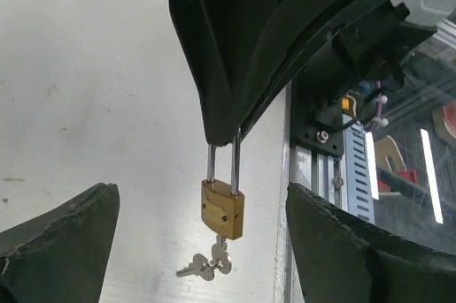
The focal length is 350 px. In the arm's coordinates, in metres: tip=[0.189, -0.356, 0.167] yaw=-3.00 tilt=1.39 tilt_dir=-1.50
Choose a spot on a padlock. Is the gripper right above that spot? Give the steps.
Padlock: at (222, 199)
Spot straight below the gripper: (130, 256)
Offset right in the picture ≈ 0.026 m
Offset up in the picture ≈ 0.011 m
Picture right, in the arm's axes = (cos(yaw), sin(yaw)) = (cos(-3.00), sin(-3.00)) = (-0.990, -0.141)
Picture up, in the arm's axes = (-sin(yaw), cos(yaw)) = (0.141, -0.990)
Move = offset right · picture right + offset up · picture up = 0.026 · (-0.990, -0.141) + 0.011 · (0.141, -0.990) = (-0.024, -0.015) m
Target = tip + move = (0.189, -0.356) + (-0.024, -0.015) = (0.165, -0.371) m
Length of the move = √((-0.024)² + (-0.015)²) = 0.028 m
Lined up (within 0.02 m)? 0.028 ≥ 0.02, so no
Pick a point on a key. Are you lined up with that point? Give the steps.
Key: at (201, 268)
Spot straight below the gripper: (130, 256)
Offset right in the picture ≈ 0.035 m
Offset up in the picture ≈ -0.016 m
Picture right, in the arm's axes = (cos(yaw), sin(yaw)) = (cos(-3.00), sin(-3.00)) = (-0.990, -0.141)
Picture up, in the arm's axes = (-sin(yaw), cos(yaw)) = (0.141, -0.990)
Move = offset right · picture right + offset up · picture up = 0.035 · (-0.990, -0.141) + (-0.016) · (0.141, -0.990) = (-0.037, 0.011) m
Target = tip + move = (0.189, -0.356) + (-0.037, 0.011) = (0.152, -0.345) m
Length of the move = √((-0.037)² + 0.011²) = 0.039 m
Lined up (within 0.02 m)? 0.039 ≥ 0.02, so no
